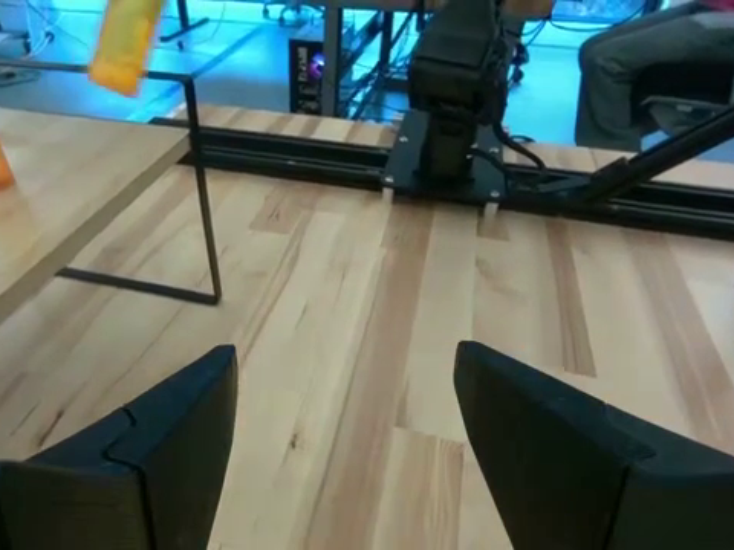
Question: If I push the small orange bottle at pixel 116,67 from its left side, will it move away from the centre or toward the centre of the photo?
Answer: toward the centre

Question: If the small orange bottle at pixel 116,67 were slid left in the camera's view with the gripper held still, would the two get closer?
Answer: no

